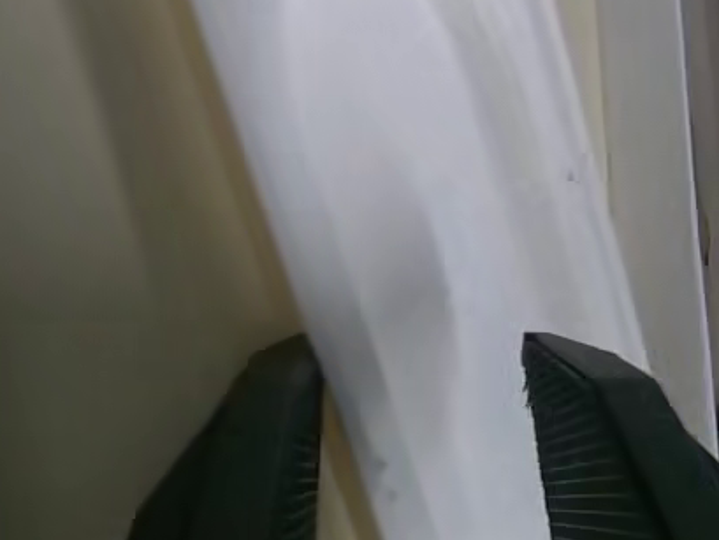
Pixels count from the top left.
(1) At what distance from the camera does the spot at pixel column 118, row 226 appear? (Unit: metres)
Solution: approx. 0.089 metres
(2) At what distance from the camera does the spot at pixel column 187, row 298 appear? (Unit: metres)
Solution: approx. 0.093 metres
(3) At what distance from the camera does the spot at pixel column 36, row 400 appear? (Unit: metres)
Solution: approx. 0.079 metres
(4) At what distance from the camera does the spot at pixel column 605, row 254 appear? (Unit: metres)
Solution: approx. 0.160 metres
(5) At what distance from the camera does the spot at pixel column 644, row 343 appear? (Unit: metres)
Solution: approx. 0.176 metres
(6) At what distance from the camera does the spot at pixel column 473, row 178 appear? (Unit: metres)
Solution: approx. 0.137 metres
